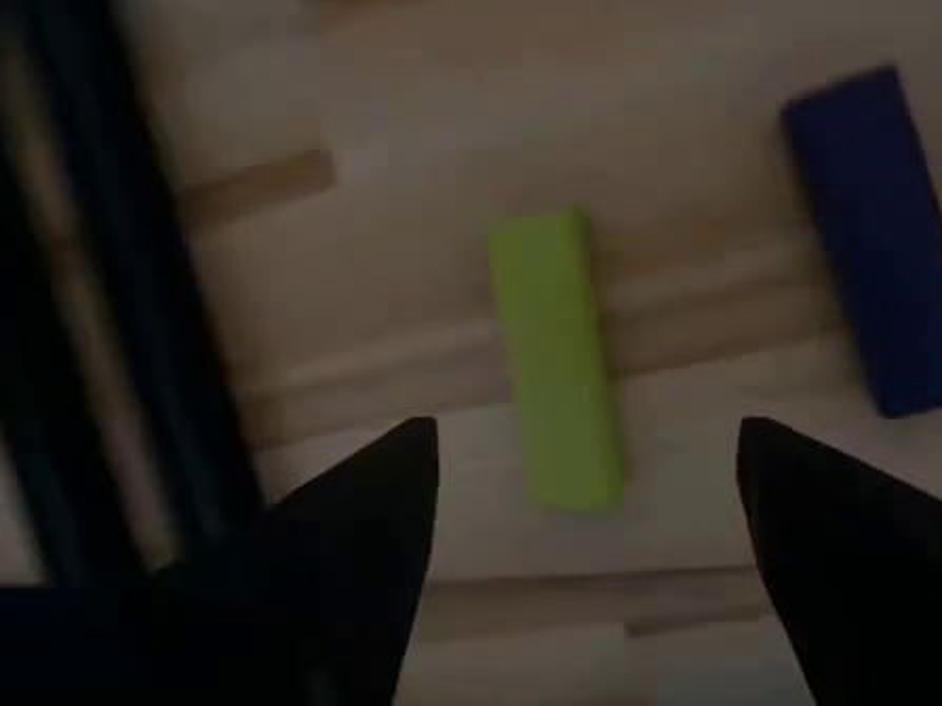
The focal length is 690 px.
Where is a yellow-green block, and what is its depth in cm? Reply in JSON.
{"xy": [559, 386], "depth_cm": 17.5}
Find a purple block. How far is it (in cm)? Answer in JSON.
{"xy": [888, 239], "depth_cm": 14.8}
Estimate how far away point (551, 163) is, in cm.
17.5
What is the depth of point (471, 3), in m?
0.175
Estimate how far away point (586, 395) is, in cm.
17.3
